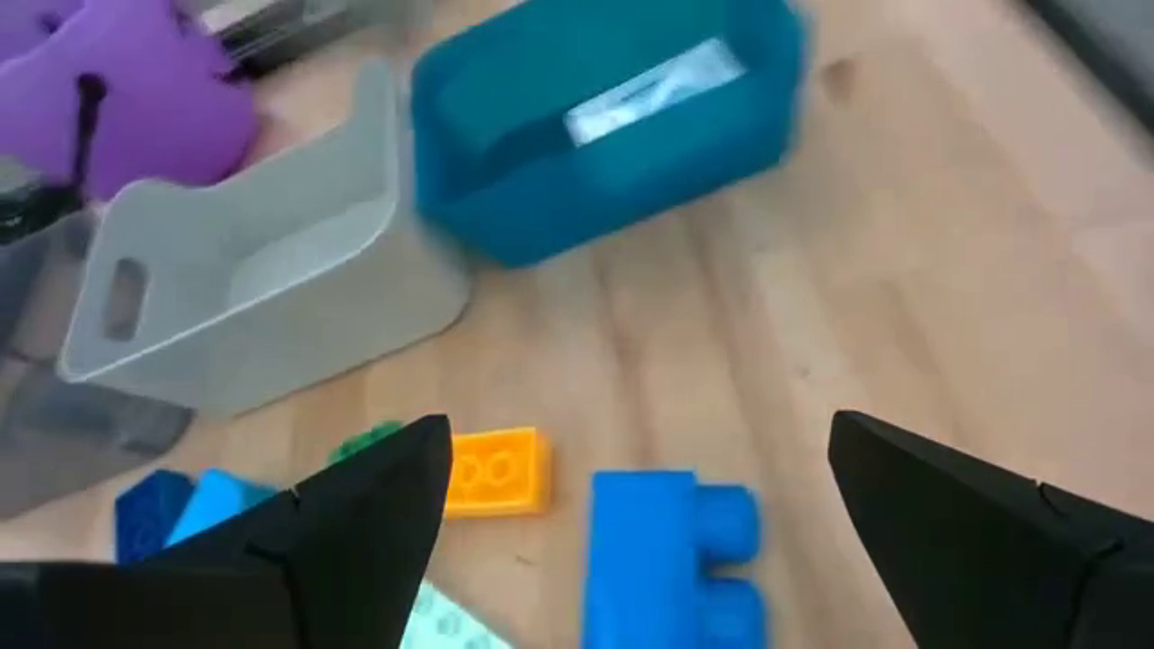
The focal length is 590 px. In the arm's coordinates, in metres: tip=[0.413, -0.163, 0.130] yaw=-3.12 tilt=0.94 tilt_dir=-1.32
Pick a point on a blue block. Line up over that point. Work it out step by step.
Blue block: at (671, 548)
Going straight down, the gripper lands at: (710, 554)
Error right in the image ≈ -0.012 m
Error up in the image ≈ 0.000 m
Image right, in the arm's axes = (cos(yaw), sin(yaw)) = (cos(-3.12), sin(-3.12)) = (-1.000, -0.022)
Image up, in the arm's axes = (-sin(yaw), cos(yaw)) = (0.022, -1.000)
Move = error right × image right + error up × image up = -0.012 × (-1.000, -0.022) + 0.000 × (0.022, -1.000) = (0.012, 0.000) m
New position = tip + move = (0.413, -0.163) + (0.012, 0.000) = (0.425, -0.163) m
Length of the move = √(0.012² + 0.000²) = 0.012 m
Already lined up (within 0.02 m)? 0.012 < 0.02, so yes
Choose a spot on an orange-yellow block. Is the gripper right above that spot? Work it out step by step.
Orange-yellow block: at (491, 473)
Going straight down, the gripper lands at: (710, 554)
Error right in the image ≈ -0.088 m
Error up in the image ≈ 0.038 m
Image right, in the arm's axes = (cos(yaw), sin(yaw)) = (cos(-3.12), sin(-3.12)) = (-1.000, -0.022)
Image up, in the arm's axes = (-sin(yaw), cos(yaw)) = (0.022, -1.000)
Move = error right × image right + error up × image up = -0.088 × (-1.000, -0.022) + 0.038 × (0.022, -1.000) = (0.089, -0.036) m
New position = tip + move = (0.413, -0.163) + (0.089, -0.036) = (0.502, -0.199) m
Length of the move = √(0.089² + (-0.036)²) = 0.096 m
Lined up (within 0.02 m)? 0.096 ≥ 0.02, so no
